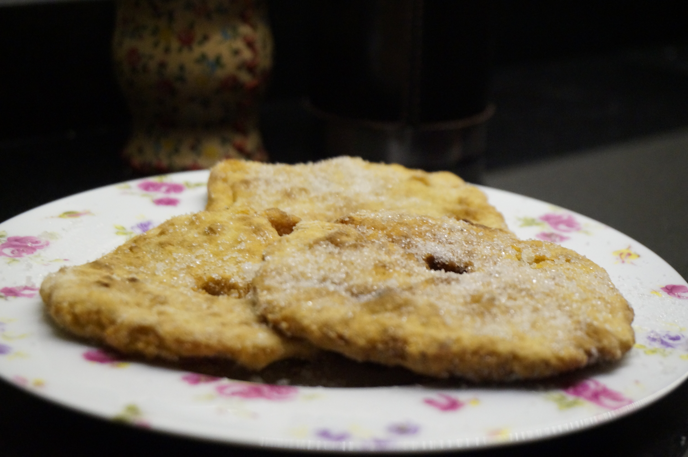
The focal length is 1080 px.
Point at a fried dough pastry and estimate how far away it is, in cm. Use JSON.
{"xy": [443, 297], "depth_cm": 31.3}
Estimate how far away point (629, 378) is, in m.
0.302
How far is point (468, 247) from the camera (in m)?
0.346
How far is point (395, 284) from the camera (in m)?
0.317
